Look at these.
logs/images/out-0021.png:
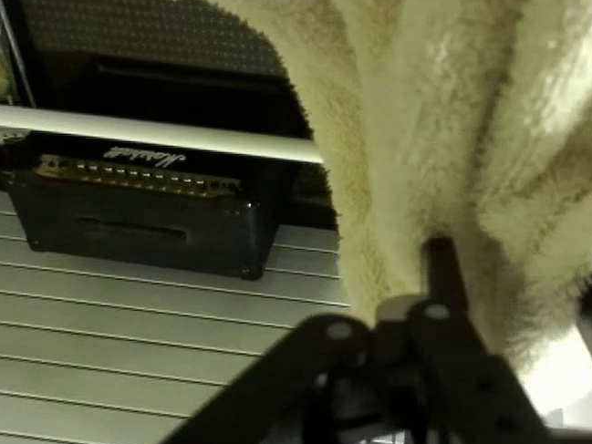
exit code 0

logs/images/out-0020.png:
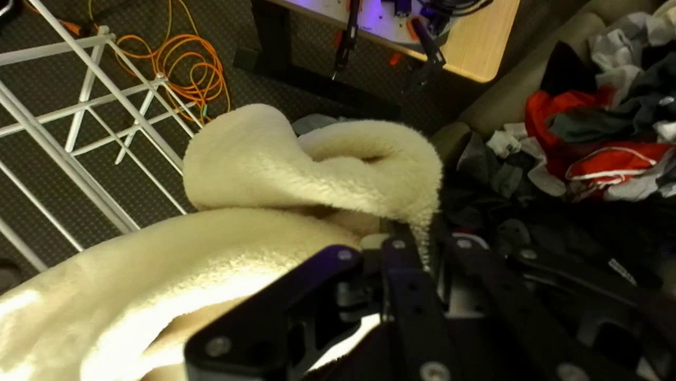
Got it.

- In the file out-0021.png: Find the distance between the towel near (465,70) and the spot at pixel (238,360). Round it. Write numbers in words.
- one hundred twenty centimetres
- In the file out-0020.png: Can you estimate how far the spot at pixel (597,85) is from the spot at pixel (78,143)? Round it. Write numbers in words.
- one hundred seventy-six centimetres
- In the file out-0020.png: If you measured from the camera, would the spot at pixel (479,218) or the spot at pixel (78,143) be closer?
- the spot at pixel (479,218)
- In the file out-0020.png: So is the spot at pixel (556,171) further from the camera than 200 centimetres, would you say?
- no
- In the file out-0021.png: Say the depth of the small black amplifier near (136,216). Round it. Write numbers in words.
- one hundred twenty-nine centimetres
